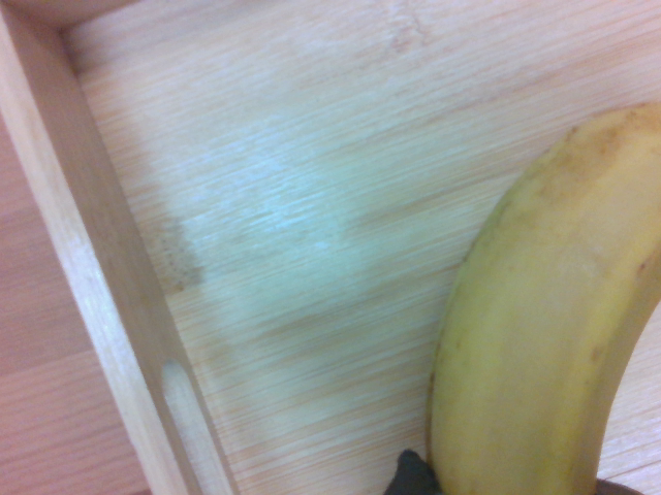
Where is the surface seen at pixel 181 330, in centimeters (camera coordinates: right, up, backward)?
(-4.0, -2.4, -16.6)

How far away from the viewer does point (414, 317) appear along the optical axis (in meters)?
0.165

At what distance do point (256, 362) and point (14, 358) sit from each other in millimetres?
66

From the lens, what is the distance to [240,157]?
16.3 centimetres

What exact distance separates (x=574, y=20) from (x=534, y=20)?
1.0 centimetres

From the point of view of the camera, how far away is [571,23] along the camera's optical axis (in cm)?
16.0

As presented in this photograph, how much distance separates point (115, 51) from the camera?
162 millimetres

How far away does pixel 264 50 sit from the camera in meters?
0.162

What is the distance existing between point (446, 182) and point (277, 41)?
57 mm

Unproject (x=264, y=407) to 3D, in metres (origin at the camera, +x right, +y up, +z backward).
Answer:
(-0.018, -0.044, -0.166)

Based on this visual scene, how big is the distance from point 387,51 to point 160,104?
0.060 meters

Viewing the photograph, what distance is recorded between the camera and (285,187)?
0.537 ft

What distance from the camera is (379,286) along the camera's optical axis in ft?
0.539

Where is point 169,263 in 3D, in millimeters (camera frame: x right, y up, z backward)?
(-43, -6, -165)

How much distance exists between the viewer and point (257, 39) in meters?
0.162

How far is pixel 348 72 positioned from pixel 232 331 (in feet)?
0.243

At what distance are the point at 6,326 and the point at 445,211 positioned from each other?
0.122 metres

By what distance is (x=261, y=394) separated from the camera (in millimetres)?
166
